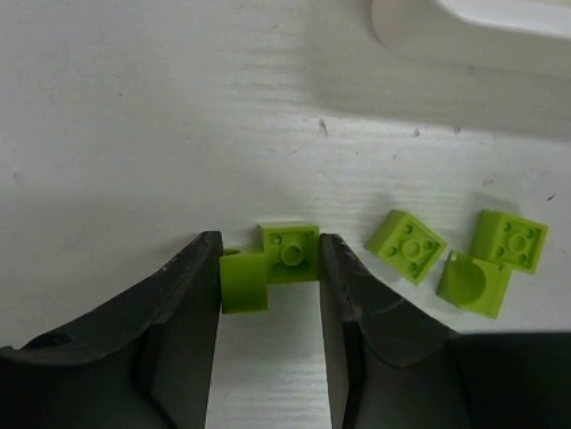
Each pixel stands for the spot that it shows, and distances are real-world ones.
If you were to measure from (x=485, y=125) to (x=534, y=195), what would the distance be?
2.9 centimetres

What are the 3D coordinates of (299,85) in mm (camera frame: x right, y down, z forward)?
(4, -39, 155)

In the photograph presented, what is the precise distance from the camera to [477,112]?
16.3 cm

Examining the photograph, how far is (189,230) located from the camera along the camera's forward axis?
15.5 centimetres

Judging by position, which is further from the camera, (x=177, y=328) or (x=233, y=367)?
(x=233, y=367)

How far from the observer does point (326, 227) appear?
0.16 m

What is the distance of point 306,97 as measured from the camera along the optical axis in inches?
6.14

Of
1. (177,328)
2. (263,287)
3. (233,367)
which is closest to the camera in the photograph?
(177,328)

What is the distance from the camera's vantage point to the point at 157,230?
0.15 metres

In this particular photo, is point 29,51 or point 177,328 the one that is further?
point 29,51

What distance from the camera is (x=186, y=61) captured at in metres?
0.15

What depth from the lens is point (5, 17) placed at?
0.14 metres

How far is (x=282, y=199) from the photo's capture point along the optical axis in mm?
158

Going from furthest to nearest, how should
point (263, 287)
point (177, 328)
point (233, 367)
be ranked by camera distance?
point (233, 367) > point (263, 287) > point (177, 328)

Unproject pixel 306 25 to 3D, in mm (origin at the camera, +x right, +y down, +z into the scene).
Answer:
(6, -57, 154)

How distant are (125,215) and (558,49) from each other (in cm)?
12.1

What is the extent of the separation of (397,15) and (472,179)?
65 mm

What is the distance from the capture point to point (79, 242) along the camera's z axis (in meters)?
0.15

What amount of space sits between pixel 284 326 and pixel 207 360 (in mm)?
35

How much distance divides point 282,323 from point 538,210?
0.09m

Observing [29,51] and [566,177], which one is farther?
[566,177]

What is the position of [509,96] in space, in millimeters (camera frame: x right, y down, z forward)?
(73, -38, 164)
